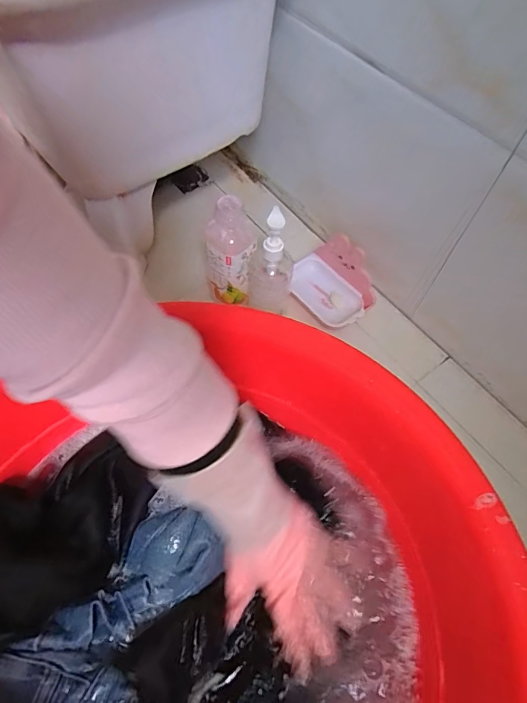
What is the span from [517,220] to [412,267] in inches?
6.93

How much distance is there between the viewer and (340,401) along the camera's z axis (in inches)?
15.79

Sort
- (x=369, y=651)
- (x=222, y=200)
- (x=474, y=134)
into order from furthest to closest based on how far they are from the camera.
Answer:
(x=222, y=200) > (x=474, y=134) > (x=369, y=651)

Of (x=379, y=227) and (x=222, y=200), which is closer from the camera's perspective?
(x=222, y=200)

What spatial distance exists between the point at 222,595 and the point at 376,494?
0.611 ft

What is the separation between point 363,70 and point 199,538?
0.551 m

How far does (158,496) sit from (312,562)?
0.543 feet

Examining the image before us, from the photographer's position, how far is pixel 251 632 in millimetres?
389

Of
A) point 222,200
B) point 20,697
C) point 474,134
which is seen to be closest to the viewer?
point 20,697

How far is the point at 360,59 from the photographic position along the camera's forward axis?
475 millimetres

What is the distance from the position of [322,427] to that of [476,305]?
30.5 cm

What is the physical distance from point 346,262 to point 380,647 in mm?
484

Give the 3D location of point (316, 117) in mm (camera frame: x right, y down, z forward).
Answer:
(81, -354, 612)

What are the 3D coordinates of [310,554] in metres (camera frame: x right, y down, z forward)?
(0.046, 0.201, 0.399)

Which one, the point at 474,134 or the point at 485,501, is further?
the point at 474,134

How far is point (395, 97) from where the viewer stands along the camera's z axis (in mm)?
460

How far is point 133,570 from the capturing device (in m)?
0.388

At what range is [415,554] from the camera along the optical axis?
1.255ft

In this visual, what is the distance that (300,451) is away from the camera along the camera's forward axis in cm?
46.0

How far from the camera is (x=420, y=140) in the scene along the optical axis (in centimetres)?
48.2

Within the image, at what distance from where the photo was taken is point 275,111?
2.198 ft

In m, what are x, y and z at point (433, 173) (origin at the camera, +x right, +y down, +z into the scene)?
(0.215, -0.224, 0.510)

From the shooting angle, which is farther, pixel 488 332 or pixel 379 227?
pixel 379 227
